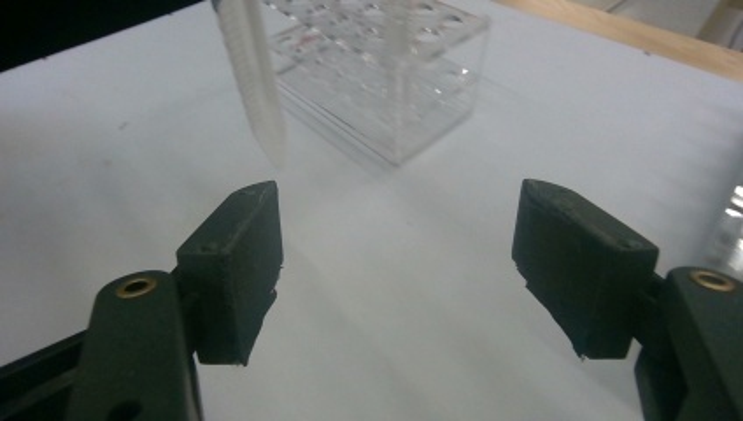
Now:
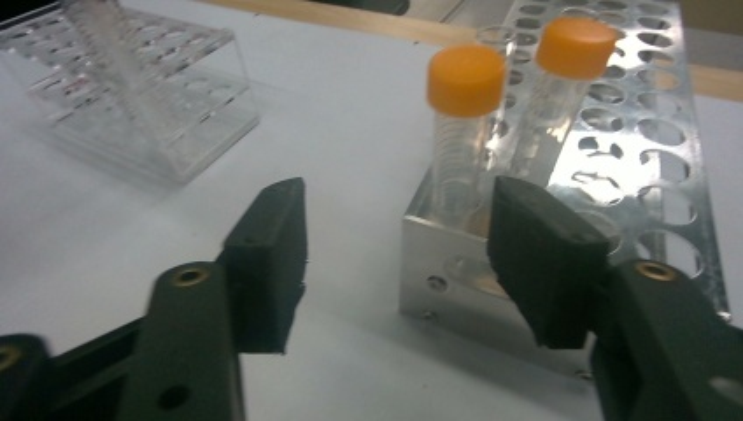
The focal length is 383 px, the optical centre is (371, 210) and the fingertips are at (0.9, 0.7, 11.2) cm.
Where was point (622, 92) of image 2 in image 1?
out of view
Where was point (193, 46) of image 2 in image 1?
[450, 31]
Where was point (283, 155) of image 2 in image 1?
[490, 151]
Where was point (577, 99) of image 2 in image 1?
out of view
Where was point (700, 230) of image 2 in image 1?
out of view
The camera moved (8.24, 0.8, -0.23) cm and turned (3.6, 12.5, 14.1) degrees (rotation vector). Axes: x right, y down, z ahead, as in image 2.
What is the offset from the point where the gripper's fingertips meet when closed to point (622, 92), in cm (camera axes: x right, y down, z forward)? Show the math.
Same point in image 1: out of view, so can't triangulate
Depth ≈ 18.5 cm
Right of the camera ≈ 12.3 cm
Down from the camera ≈ -5.8 cm
Offset = (right, down, depth) − fingertips = (12.3, -5.8, 18.5) − (0.9, 0.7, 11.2) = (11.4, -6.5, 7.3) cm
If I closed now, would that point be between the fingertips? no
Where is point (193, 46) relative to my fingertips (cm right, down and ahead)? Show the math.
Same point in image 1: (450, 31)
Lens distortion: small
With the camera's turn undone = (450, 31) rotated by (-3.6, -12.5, -14.1) degrees = (324, 58)
Shift in x = 324 − 193 = 131 px
Pixels from centre = 324 − 371 = -47 px
Depth = (focal length × move right − pixels from centre × move ahead) ÷ shift = (383 × 8.24 − (-47) × (-0.23)) ÷ 131 = (3155.92 − 10.81) ÷ 131 = 3145.11 ÷ 131 = 24.0 cm
Right of the camera = (x − centre x) × depth ÷ focal length = (193 − 371) × 24.0 ÷ 383 = -11.2 cm
Down from the camera = (y − centre y) × depth ÷ focal length = (46 − 210) × 24.0 ÷ 383 = -10.3 cm
Offset = (right, down, depth) − fingertips = (-11.2, -10.3, 24.0) − (0.9, 0.7, 11.2) = (-12.1, -11.0, 12.8) cm
If I closed now, would that point be between the fingertips? no
